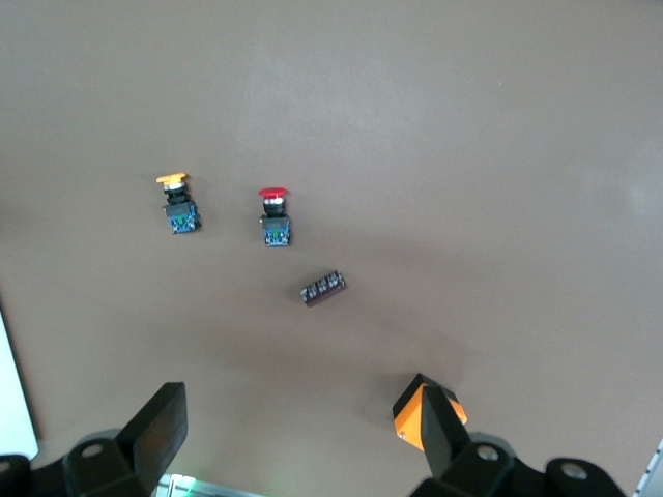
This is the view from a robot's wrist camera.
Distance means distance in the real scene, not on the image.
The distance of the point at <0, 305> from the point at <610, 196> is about 91.4 centimetres.
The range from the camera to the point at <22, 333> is 62.1 centimetres.
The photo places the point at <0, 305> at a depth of 61.1 centimetres.
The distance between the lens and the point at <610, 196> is 55.2 centimetres.
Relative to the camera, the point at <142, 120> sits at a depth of 54.6 centimetres.
